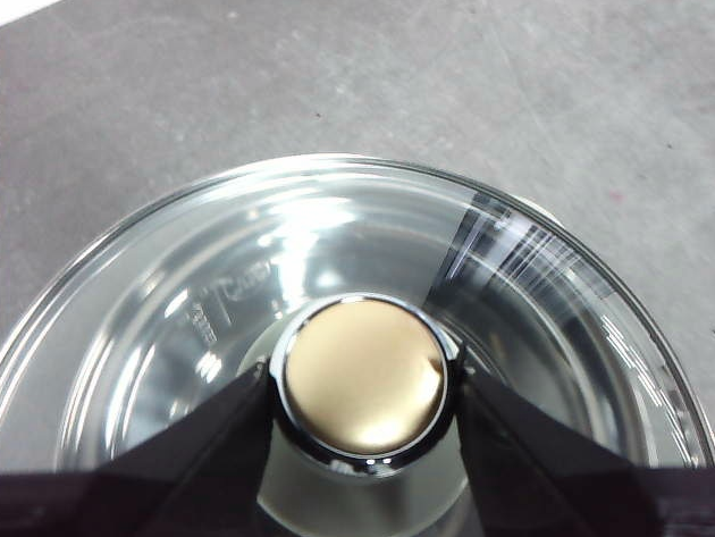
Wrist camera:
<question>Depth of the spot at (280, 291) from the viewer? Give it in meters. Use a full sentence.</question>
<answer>The estimated depth of the spot at (280, 291) from the camera is 0.213 m.</answer>
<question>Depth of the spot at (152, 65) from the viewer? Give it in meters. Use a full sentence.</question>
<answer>The estimated depth of the spot at (152, 65) from the camera is 0.499 m.</answer>
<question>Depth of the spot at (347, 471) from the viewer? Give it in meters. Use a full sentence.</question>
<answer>The estimated depth of the spot at (347, 471) from the camera is 0.107 m.</answer>
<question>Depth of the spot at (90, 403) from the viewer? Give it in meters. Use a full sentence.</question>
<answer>The estimated depth of the spot at (90, 403) from the camera is 0.182 m.</answer>
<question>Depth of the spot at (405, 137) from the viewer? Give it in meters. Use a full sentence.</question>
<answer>The estimated depth of the spot at (405, 137) from the camera is 0.475 m.</answer>
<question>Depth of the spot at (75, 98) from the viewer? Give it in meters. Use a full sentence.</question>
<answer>The estimated depth of the spot at (75, 98) from the camera is 0.481 m.</answer>
